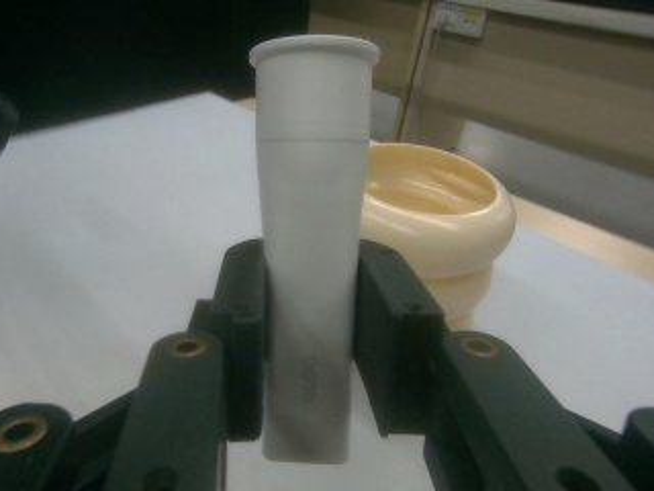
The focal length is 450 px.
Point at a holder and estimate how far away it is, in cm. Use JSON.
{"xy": [438, 217], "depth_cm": 20.4}
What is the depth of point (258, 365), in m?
0.077
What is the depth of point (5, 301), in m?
0.278
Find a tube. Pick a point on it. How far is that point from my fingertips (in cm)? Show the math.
Where the fingertips would meet: pixel (304, 271), depth ~ 11.2 cm
Tube: pixel (311, 246), depth ~ 8.8 cm
Forward = object depth - fingertip depth = 8.8 - 11.2 = -2.4 cm
Right of the fingertips ~ 0.0 cm
Down from the fingertips ~ -0.6 cm
Total distance = sqrt(forward**2 + right**2 + down**2) = sqrt((-2.4)**2 + 0.0**2 + (-0.6)**2) = 2.5 cm
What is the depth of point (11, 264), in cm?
30.6
